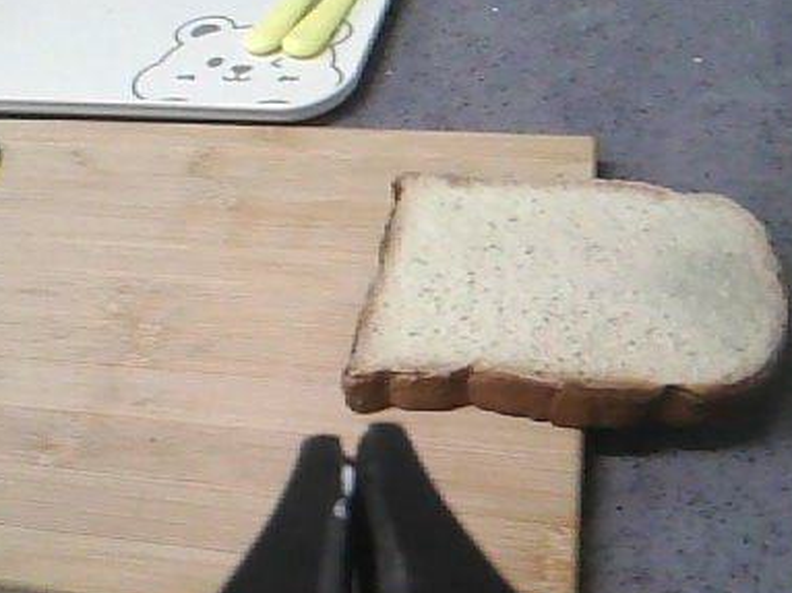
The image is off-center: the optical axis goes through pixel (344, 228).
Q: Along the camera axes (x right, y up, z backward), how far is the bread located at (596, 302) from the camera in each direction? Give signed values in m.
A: (0.083, -0.025, -0.337)
